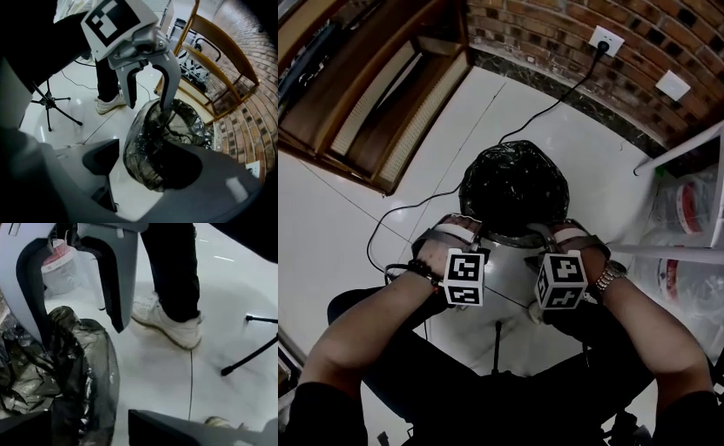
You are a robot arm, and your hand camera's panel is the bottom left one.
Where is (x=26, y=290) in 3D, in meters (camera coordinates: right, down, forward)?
(-0.077, -0.036, 0.068)

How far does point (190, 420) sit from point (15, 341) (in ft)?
1.422

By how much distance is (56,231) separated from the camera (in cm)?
6.7

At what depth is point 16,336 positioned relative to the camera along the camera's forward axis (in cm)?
14.7

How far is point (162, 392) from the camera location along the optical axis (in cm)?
34.6

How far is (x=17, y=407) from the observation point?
0.492 ft

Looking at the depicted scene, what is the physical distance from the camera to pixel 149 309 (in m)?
0.408

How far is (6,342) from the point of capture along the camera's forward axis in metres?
0.139

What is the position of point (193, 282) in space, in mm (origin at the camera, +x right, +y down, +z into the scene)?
(135, -122, 315)

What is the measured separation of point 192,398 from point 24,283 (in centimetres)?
41.2

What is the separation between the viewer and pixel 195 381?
1.197ft

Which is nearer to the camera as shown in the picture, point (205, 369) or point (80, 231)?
point (80, 231)

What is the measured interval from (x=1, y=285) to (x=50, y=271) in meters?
0.621

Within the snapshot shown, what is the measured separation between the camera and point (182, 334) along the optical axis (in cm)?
38.8

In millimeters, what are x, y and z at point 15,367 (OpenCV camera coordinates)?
(-224, 58, 160)

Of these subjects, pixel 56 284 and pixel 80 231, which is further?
pixel 56 284

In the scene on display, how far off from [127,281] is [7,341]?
0.215 m

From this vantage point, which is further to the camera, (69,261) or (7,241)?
(69,261)

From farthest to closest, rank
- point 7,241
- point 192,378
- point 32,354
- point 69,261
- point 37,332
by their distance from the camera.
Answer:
point 69,261 → point 192,378 → point 32,354 → point 37,332 → point 7,241

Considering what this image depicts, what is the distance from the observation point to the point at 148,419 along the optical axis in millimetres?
71

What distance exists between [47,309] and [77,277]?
0.238 m

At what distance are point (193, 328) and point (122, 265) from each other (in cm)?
32.6

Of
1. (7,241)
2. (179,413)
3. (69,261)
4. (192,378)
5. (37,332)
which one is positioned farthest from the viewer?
(69,261)
